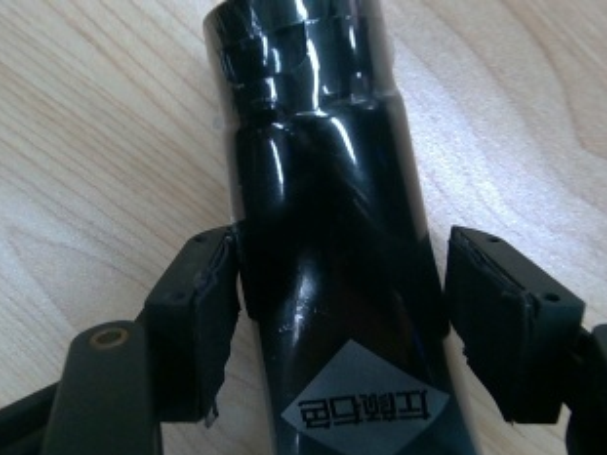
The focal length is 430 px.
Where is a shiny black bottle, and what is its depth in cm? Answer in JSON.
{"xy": [330, 254], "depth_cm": 7.6}
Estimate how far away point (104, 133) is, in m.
0.117
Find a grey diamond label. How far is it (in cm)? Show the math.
Location: (367, 405)
Opposite edges: (312, 379), (415, 438)
Size in the image = sqrt((415 - 312)^2 + (438 - 379)^2) = 119 px
Physical size: about 2.2 cm
Distance from the camera = focal length * physical size / size in the image = 430 * 2.2 / 119 = 7.9 cm
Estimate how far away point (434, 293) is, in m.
0.082
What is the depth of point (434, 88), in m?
0.113
